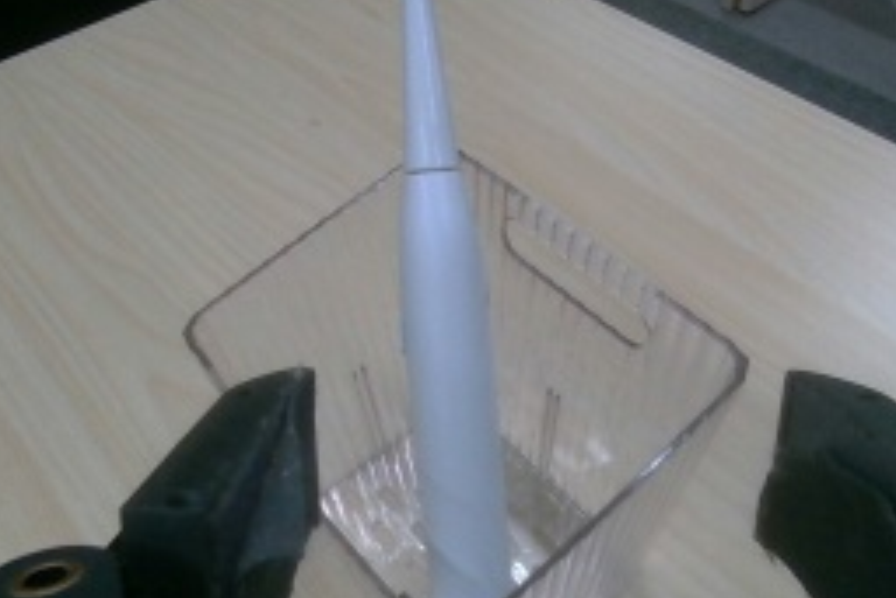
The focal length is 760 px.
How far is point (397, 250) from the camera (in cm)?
20.8
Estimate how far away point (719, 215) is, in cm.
36.2
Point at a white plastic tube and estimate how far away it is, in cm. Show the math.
Location: (446, 323)
Edges: (402, 291), (486, 283)
Size in the image = √((486 - 402)² + (291 - 283)²) = 84 px
Real size ≈ 2.3 cm
Distance = focal length × real size / size in the image = 760 × 2.3 / 84 = 20.8 cm
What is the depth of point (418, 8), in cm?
20.0
